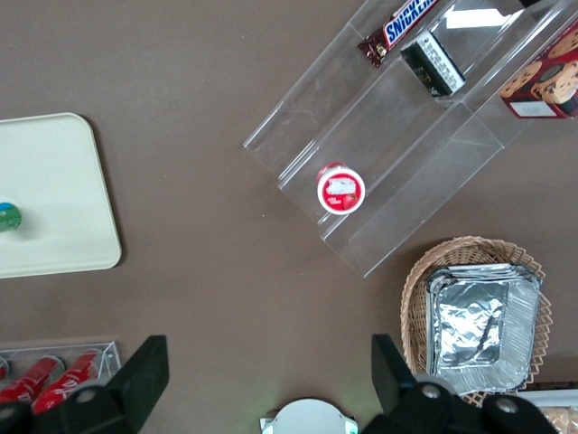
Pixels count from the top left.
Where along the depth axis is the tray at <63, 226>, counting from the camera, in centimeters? Looks like 60.4 centimetres.
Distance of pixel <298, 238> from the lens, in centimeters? Somewhere near 60.0 centimetres.
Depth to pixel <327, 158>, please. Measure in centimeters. About 56.2 centimetres from the camera.
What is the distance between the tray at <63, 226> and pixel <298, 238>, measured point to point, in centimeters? It comes to 41.1 centimetres.
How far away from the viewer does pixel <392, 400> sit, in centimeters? It's about 10.6 centimetres away.
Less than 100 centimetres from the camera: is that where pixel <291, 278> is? Yes
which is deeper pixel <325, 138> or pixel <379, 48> Pixel <325, 138> is farther.
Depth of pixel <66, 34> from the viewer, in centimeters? I'd estimate 52.6 centimetres.
